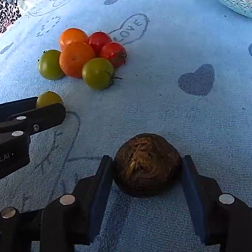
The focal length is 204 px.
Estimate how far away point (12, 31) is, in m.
0.393
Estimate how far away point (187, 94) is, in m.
0.162
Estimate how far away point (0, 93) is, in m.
0.239
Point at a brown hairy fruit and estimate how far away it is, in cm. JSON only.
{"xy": [146, 165], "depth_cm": 10.8}
